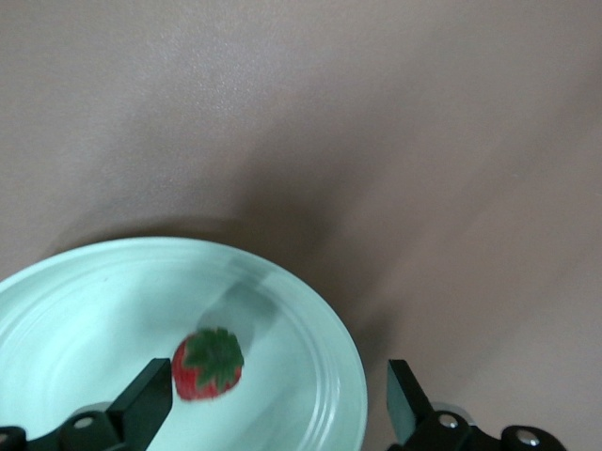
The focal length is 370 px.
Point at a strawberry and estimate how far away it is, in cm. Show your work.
Location: (208, 361)
Endpoints: (205, 329), (210, 397)
Span in the image = √((210 - 205)² + (397 - 329)²) = 68 px
Physical span ≈ 3.1 cm
Distance = focal length × physical span / span in the image = 370 × 3.1 / 68 = 16.9 cm
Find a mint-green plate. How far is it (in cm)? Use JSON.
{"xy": [95, 310], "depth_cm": 16.8}
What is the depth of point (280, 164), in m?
0.17
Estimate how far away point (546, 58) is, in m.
0.19
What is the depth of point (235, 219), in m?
0.18
